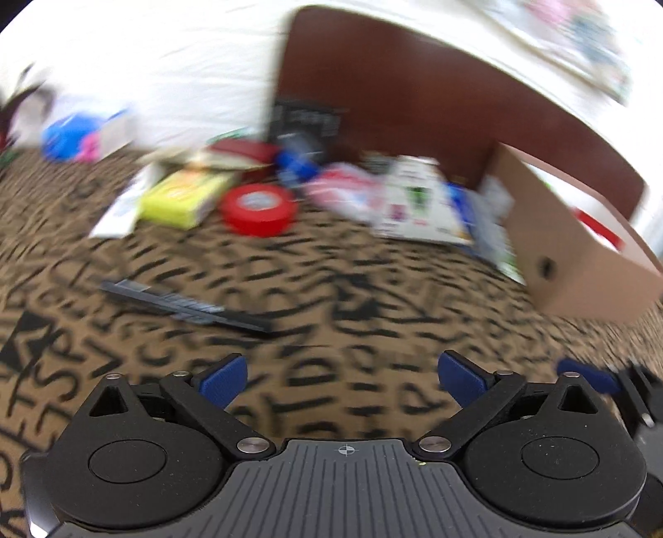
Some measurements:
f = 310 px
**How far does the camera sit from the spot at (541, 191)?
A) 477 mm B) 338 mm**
B) 338 mm

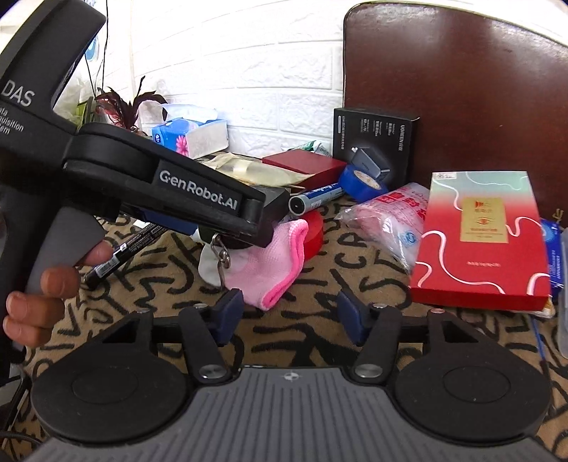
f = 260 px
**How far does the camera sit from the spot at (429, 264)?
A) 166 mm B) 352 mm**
A) 166 mm

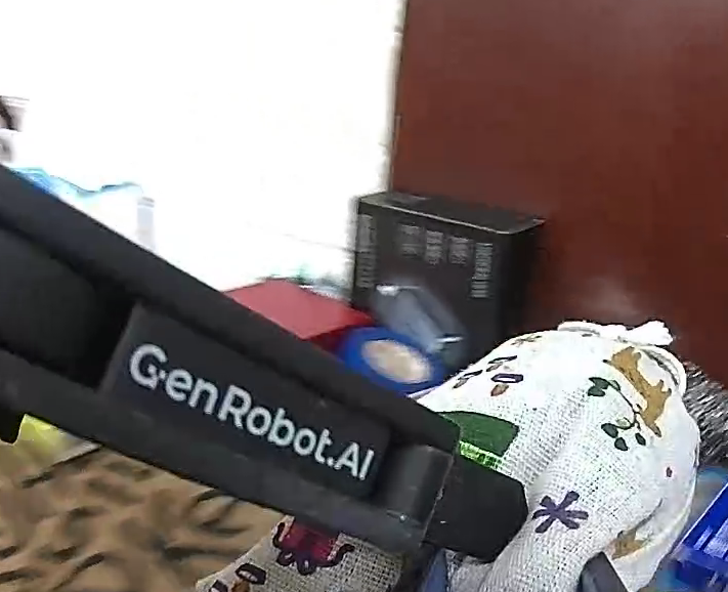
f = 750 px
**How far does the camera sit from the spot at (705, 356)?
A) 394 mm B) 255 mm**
A) 394 mm

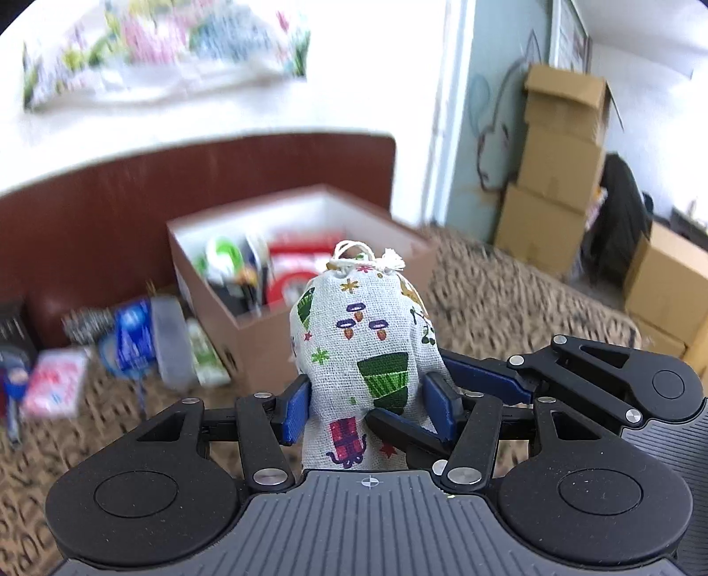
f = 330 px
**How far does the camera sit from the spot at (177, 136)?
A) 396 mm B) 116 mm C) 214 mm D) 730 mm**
A) 396 mm

